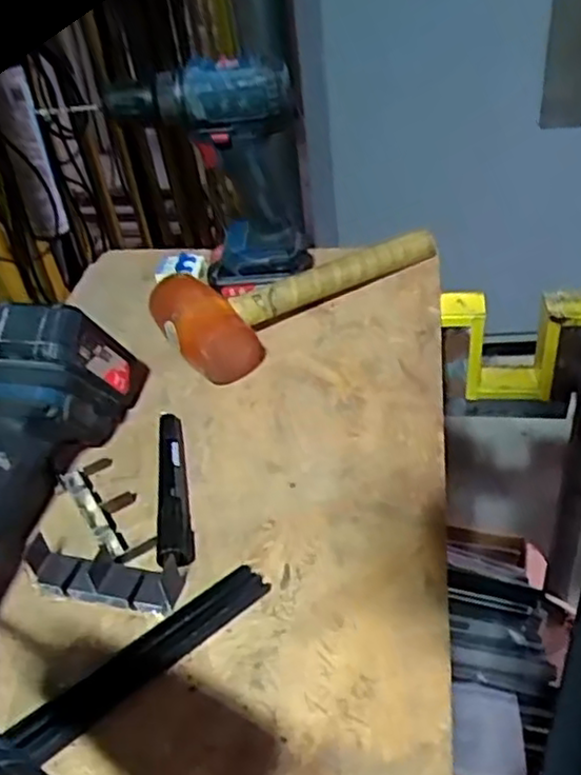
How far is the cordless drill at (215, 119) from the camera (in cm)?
67.4
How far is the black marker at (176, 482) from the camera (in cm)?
52.9
